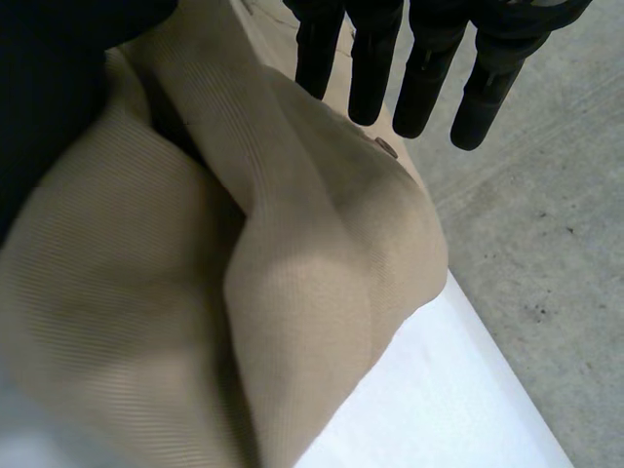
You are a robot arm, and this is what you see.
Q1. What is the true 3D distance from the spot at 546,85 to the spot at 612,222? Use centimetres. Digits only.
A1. 22.1

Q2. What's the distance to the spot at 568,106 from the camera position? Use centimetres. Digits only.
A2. 54.7

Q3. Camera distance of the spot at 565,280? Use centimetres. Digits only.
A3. 52.0

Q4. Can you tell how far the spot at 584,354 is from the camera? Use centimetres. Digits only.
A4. 49.7

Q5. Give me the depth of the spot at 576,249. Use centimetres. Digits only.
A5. 51.8

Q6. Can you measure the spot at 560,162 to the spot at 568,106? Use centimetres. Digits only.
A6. 8.2

